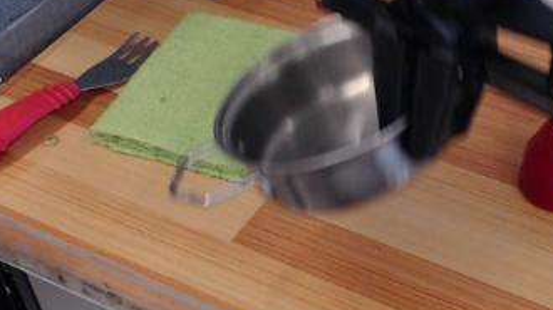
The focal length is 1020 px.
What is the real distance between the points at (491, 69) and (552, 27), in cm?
2.8
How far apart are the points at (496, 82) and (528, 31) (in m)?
0.026
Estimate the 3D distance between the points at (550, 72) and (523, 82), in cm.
1.0
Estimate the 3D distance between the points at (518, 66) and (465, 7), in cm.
2.7
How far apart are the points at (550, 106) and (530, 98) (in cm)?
0.7
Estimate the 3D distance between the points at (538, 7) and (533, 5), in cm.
0.2
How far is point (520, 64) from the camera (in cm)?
33.2
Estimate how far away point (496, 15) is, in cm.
31.9
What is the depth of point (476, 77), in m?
0.341
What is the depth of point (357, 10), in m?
0.359
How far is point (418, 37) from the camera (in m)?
0.348
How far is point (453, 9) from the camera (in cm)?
32.5
